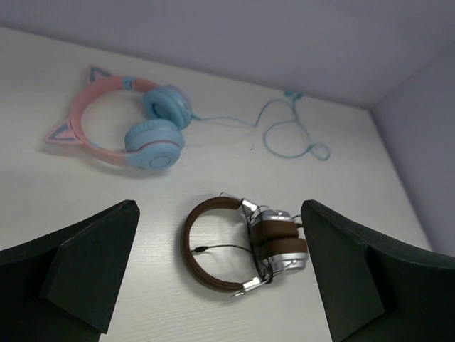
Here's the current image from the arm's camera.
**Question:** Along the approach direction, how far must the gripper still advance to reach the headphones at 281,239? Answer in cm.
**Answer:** 10.7 centimetres

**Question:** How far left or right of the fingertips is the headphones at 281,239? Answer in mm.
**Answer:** right by 84 millimetres

